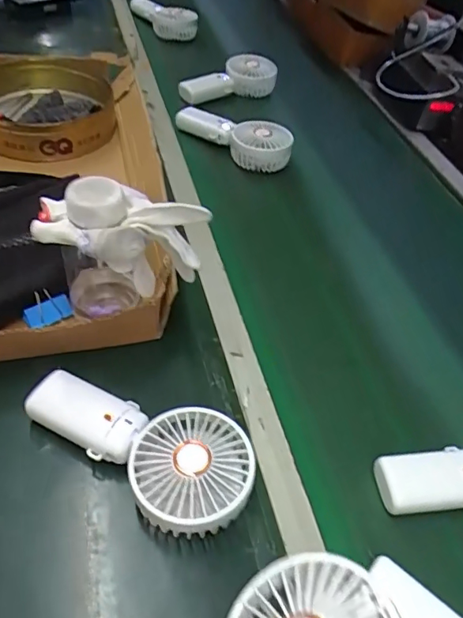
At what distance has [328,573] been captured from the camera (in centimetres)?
24.9

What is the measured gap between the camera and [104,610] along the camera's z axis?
323 millimetres

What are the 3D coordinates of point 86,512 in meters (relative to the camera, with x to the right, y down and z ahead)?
(-0.106, 0.149, 0.361)

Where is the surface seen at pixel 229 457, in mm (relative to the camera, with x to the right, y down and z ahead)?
(-1, 108, 360)

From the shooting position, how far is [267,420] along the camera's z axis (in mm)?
433

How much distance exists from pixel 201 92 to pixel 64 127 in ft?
0.998

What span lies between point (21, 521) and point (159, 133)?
61.3 cm

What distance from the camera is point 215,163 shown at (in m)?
0.745

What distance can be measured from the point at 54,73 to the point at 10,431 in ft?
1.787

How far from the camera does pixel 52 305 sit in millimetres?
458

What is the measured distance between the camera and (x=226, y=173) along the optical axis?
29.57 inches

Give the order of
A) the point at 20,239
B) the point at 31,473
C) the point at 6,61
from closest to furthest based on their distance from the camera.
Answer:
the point at 31,473, the point at 20,239, the point at 6,61

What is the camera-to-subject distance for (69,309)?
468mm

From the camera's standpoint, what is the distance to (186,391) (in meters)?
0.448

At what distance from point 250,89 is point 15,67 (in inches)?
14.97

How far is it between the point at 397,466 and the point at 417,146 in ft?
2.049

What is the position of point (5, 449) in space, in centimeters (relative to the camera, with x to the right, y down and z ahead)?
(-17.5, 10.8, 38.2)

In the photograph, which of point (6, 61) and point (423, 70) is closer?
point (6, 61)

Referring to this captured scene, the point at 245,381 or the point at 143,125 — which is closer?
the point at 245,381

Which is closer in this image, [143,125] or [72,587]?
[72,587]

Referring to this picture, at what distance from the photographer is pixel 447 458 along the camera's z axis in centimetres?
41.2

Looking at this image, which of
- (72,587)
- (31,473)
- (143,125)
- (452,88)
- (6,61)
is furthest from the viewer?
(452,88)

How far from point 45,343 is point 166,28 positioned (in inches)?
33.85
